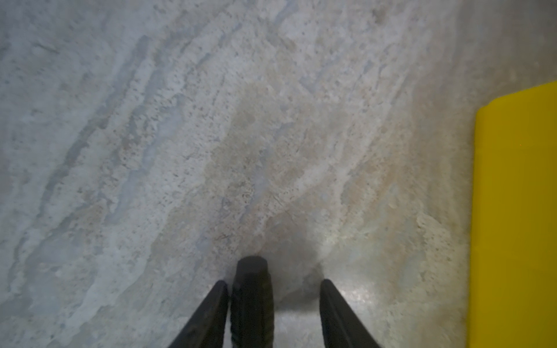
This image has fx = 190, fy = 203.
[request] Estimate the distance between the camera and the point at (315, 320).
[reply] ~10.1 cm
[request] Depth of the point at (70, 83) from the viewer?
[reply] ~8.7 cm
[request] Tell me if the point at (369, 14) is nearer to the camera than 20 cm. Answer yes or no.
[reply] Yes
